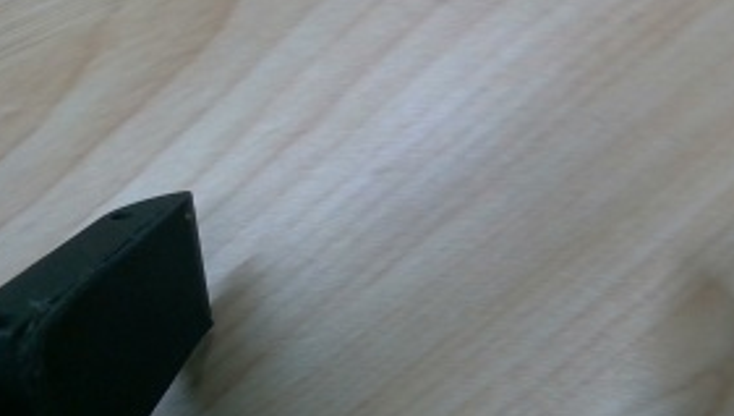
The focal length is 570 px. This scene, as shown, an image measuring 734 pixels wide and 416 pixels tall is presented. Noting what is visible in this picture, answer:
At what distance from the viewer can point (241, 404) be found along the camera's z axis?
0.093 meters

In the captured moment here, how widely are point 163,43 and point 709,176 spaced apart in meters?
0.114

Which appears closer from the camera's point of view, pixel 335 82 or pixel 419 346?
pixel 419 346

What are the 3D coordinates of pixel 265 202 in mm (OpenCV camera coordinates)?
(-18, -1, 107)

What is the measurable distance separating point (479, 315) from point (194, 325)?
0.045 metres

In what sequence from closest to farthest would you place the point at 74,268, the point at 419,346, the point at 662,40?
the point at 74,268 → the point at 419,346 → the point at 662,40

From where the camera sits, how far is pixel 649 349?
0.089 meters

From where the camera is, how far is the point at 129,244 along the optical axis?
72mm

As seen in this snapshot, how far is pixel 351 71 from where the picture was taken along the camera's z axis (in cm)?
11.8

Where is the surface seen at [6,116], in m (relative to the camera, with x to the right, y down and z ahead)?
(-0.071, -0.018, 0.121)

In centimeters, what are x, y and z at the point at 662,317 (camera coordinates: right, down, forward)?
(5.0, 1.9, 9.1)

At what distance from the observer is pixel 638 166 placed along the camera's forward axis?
0.103 metres

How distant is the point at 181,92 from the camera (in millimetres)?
120

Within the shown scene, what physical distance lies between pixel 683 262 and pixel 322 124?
2.83 inches

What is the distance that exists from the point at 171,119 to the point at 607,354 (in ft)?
0.304

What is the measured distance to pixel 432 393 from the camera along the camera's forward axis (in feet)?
0.296

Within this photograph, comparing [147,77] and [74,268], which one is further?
[147,77]

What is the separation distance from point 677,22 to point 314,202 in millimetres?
87

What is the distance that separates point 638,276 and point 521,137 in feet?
0.111

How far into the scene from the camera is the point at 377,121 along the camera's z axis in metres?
0.112

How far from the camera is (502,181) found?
104mm

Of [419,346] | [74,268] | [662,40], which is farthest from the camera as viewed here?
[662,40]
